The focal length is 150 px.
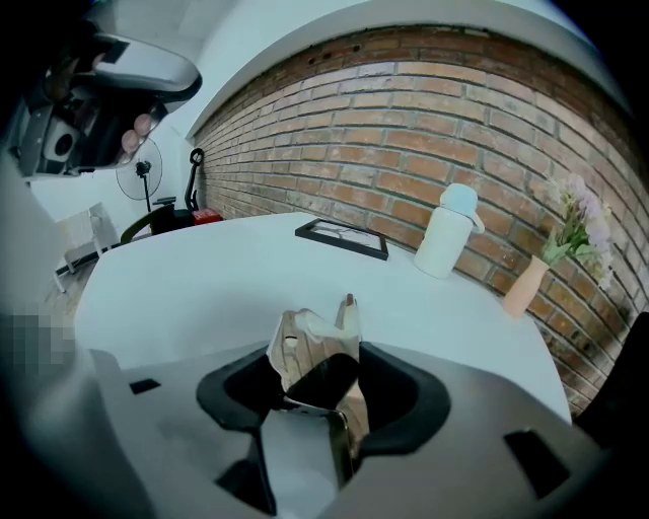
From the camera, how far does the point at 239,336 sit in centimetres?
11.7

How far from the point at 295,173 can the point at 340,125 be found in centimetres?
23.9

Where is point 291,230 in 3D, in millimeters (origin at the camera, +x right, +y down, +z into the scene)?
(-79, -79, 357)

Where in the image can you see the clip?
(309, 350)

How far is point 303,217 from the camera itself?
1.602 feet

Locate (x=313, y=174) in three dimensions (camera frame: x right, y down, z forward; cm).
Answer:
(-3.7, -30.7, 48.6)

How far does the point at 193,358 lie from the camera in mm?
87

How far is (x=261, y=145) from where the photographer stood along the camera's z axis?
0.605m

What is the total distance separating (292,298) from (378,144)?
43.1 cm

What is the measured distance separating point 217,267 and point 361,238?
298mm

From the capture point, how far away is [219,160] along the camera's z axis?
0.942 m

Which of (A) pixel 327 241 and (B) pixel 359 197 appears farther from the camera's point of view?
(B) pixel 359 197

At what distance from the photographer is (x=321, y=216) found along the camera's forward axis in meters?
0.520

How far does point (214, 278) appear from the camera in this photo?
170 millimetres

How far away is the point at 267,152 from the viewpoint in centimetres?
59.3

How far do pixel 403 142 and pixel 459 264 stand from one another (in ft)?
1.083

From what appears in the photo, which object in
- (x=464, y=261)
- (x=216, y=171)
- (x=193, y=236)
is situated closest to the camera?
(x=193, y=236)

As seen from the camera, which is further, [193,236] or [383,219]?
[383,219]
